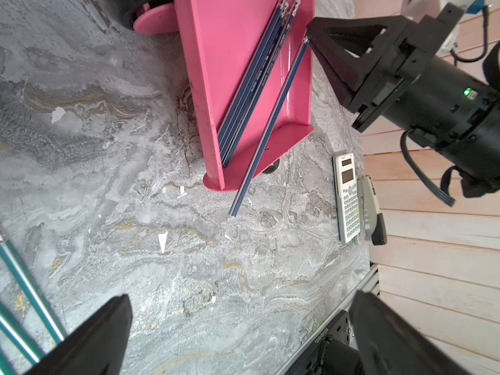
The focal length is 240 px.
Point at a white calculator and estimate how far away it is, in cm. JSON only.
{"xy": [344, 161], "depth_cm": 48.7}
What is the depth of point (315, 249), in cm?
42.0
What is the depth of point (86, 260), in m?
0.184
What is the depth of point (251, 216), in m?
0.311
